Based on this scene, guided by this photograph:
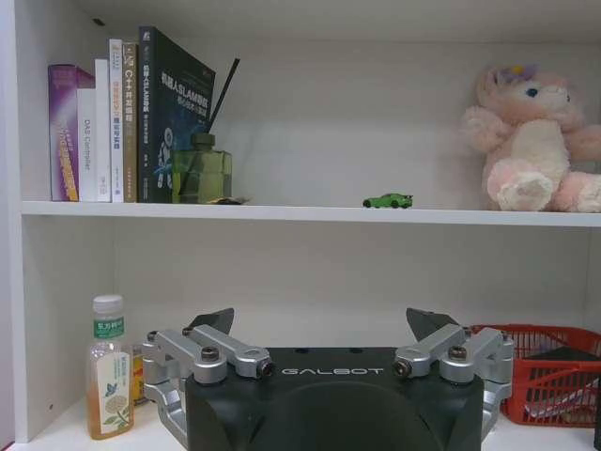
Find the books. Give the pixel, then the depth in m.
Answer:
[132,116], 0.547 m

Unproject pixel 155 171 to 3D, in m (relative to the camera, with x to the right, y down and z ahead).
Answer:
(-0.223, -0.091, 0.562)

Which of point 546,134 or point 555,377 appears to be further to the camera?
point 546,134

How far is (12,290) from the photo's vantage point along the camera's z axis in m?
0.512

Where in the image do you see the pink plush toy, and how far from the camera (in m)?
(531, 141), 0.609 m

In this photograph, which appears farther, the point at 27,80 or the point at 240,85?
the point at 240,85

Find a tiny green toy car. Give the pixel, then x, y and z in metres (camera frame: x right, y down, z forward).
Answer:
(387, 199), at (0.138, -0.050, 0.596)

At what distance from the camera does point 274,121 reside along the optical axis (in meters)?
0.731

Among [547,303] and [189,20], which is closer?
[189,20]

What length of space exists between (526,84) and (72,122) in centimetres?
74.7

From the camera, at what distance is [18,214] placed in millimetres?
503

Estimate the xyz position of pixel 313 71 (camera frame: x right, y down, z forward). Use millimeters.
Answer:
(22, -312, 723)

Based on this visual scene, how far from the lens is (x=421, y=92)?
0.724m

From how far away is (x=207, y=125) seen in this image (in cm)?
72.1

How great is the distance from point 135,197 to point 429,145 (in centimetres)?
54.7

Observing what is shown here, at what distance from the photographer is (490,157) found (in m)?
0.648

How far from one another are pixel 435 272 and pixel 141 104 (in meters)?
0.611

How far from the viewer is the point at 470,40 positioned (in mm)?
703

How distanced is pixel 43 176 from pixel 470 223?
0.620 meters

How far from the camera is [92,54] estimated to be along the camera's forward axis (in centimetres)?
66.0

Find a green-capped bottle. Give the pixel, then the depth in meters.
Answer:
[109,381], 0.536 meters
